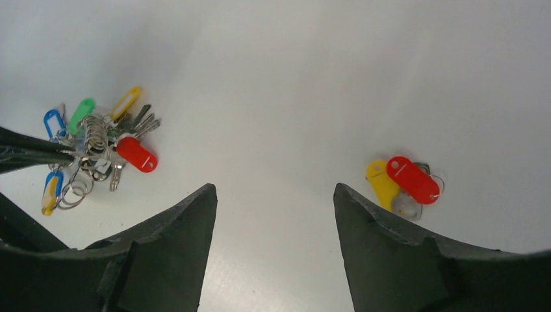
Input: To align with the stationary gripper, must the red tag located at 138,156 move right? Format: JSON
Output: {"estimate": true}
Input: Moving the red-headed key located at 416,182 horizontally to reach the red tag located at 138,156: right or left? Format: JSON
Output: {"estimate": "left"}
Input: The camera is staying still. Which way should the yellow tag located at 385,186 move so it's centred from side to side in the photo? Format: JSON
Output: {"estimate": "left"}
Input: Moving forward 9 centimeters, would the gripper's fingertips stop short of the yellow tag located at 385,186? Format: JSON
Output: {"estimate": false}
